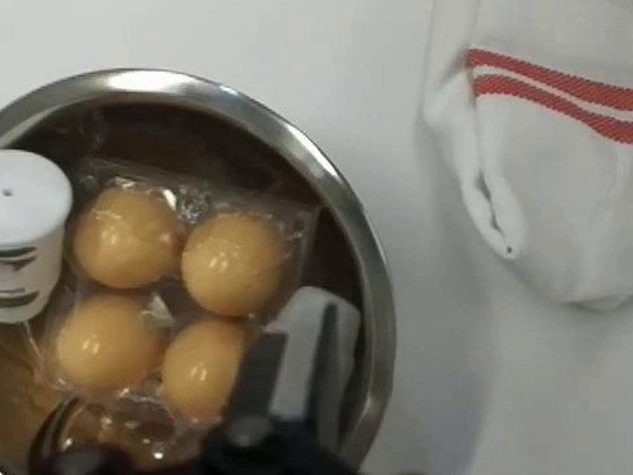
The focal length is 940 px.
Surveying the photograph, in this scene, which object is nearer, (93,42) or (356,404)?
(356,404)

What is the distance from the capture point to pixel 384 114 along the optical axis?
1.338 feet

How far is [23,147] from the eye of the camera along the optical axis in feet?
1.324

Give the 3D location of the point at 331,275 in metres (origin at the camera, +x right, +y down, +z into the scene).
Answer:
(0.007, 0.016, 0.397)

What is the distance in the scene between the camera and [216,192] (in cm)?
41.4

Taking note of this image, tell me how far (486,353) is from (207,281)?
127 millimetres

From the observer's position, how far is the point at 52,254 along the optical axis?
1.280 ft

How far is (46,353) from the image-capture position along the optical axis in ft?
1.401

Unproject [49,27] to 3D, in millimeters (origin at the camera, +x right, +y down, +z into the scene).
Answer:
(-120, -96, 442)

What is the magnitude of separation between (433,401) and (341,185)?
0.407ft

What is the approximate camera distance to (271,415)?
0.120 meters

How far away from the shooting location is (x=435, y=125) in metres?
0.386

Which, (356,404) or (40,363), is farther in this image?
(40,363)

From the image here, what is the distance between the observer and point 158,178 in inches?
16.53

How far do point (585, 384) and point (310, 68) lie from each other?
0.606 ft

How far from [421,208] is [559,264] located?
6.8 centimetres

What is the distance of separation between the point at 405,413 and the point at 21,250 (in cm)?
18.0

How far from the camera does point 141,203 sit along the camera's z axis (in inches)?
15.88

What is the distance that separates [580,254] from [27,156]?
224 millimetres

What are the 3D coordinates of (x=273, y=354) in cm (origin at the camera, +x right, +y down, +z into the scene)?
(-0.6, 1.7, 13.9)
